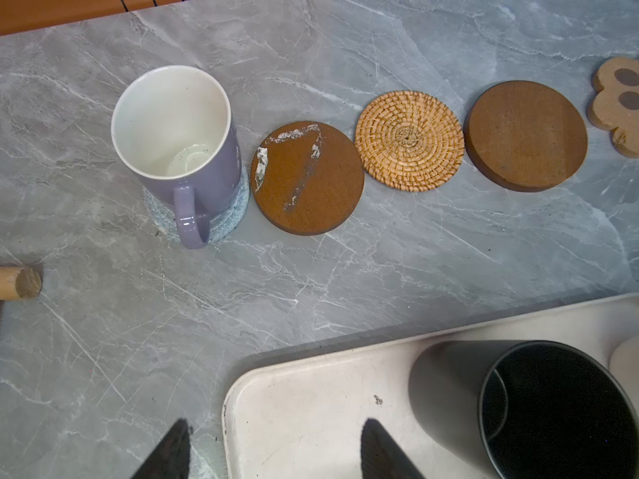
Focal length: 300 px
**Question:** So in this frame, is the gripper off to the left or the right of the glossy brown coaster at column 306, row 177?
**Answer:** left

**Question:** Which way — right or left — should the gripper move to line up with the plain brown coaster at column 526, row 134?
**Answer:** right

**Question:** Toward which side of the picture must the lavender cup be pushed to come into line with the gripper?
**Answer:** right

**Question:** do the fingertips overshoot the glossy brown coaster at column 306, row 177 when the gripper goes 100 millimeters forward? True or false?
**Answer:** false

